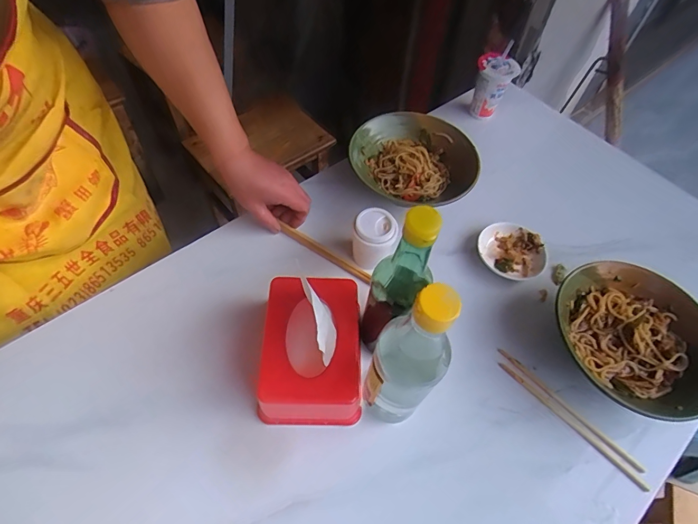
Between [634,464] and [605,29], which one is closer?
[634,464]

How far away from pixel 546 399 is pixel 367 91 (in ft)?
3.74

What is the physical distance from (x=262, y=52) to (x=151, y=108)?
0.53m

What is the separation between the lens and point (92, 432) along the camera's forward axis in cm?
45.2

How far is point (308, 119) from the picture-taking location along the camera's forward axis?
109.5cm

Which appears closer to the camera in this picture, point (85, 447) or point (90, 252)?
point (85, 447)

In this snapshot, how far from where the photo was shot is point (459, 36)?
96.4 centimetres

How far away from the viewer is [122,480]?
1.399ft

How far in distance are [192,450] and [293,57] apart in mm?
1053

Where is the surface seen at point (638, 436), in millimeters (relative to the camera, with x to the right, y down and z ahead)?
(318, 192, 449)

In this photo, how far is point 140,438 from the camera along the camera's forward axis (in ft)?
1.48

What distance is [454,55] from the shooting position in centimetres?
100.0

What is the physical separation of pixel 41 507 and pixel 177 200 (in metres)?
1.19

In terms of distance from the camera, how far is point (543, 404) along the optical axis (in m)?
0.49

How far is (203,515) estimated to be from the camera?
1.342 ft

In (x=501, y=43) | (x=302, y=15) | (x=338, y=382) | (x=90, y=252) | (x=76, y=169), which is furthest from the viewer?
(x=302, y=15)

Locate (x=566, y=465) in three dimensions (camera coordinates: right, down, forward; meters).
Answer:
(0.242, 0.227, 0.456)

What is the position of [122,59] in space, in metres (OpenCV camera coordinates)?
(-0.735, -0.656, 1.327)

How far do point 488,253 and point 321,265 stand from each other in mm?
248

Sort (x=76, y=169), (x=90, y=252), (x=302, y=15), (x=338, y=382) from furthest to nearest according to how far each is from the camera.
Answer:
(x=302, y=15)
(x=90, y=252)
(x=76, y=169)
(x=338, y=382)

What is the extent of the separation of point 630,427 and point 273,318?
1.358 feet

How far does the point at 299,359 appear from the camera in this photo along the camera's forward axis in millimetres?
427

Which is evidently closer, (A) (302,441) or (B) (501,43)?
(A) (302,441)
